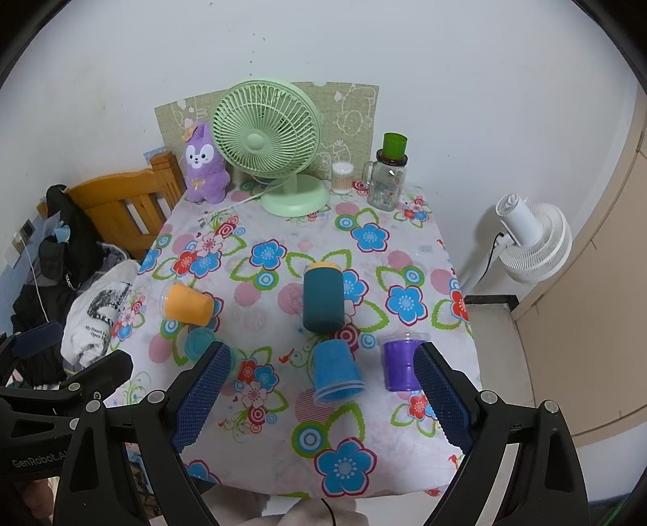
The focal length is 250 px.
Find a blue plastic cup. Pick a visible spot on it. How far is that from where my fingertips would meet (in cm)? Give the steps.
Where the fingertips would meet: pixel (323, 345), depth: about 12.9 cm
Blue plastic cup: pixel (338, 374), depth: about 29.8 cm
Ahead = object depth - fingertip depth = 29.8 - 12.9 = 16.9 cm
Right of the fingertips: about 2.0 cm
Down from the fingertips: about 8.8 cm
Straight-line distance = sqrt(ahead^2 + right^2 + down^2) = sqrt(16.9^2 + 2.0^2 + 8.8^2) = 19.2 cm
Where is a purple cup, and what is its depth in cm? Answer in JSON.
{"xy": [400, 364], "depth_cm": 31.9}
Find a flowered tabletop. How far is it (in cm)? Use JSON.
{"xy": [259, 437], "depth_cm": 29.7}
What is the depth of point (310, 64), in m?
0.420
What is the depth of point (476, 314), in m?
1.221
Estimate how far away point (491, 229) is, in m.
0.786
